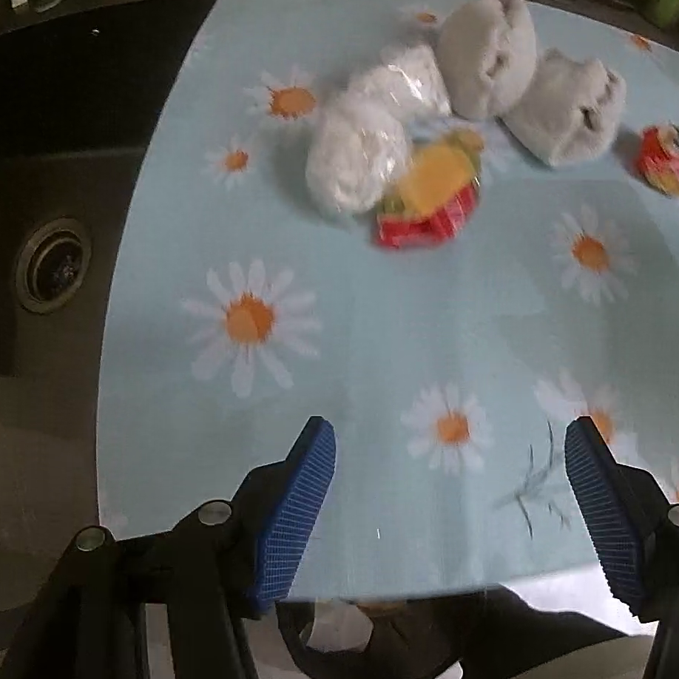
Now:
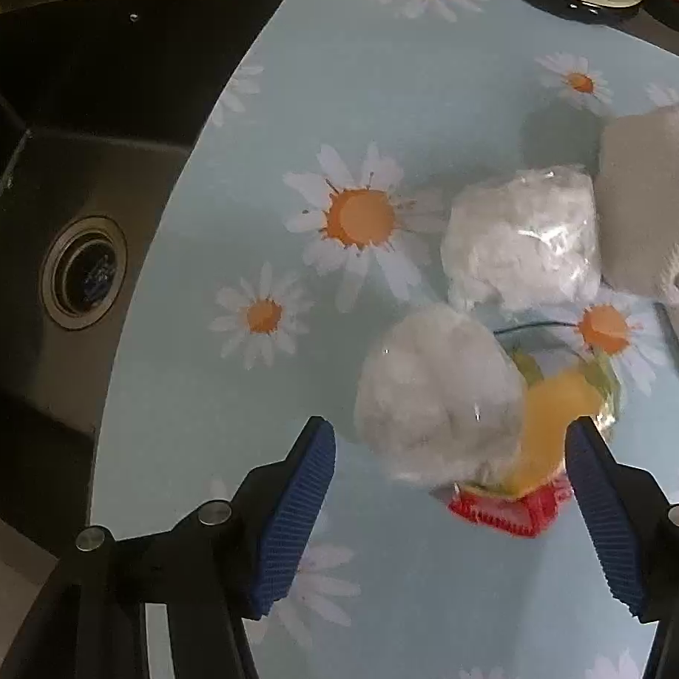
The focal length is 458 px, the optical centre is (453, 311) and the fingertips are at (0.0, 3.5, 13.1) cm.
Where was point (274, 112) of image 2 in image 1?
[226, 60]
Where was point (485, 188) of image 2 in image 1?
[367, 64]
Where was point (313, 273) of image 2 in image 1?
[267, 132]
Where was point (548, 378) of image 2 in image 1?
[425, 148]
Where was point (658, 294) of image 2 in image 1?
[482, 87]
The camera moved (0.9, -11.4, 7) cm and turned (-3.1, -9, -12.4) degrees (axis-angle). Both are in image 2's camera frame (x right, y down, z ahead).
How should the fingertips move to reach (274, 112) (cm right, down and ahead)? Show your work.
Match in image 1: (226, 60)
Lens distortion: too large to triangulate
Depth ≈ 17.5 cm
Right of the camera ≈ -7.8 cm
Down from the camera ≈ -8.6 cm
From the fingertips = (right, down, depth) − fingertips = (-7.8, -8.6, 17.5) − (0.0, 3.5, 13.1) = (-7.8, -12.1, 4.4) cm
Between the fingers? no
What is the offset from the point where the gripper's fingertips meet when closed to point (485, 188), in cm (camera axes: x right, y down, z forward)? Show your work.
Match in image 1: (367, 64)
Lens distortion: too large to triangulate
Depth ≈ 14.9 cm
Right of the camera = (x − centre x) × depth / focal length = (485 − 453) × 14.9 / 458 = 1.0 cm
Down from the camera = (y − centre y) × depth / focal length = (188 − 311) × 14.9 / 458 = -4.0 cm
From the fingertips = (right, down, depth) − fingertips = (1.0, -4.0, 14.9) − (0.0, 3.5, 13.1) = (1.0, -7.5, 1.8) cm
Between the fingers? no
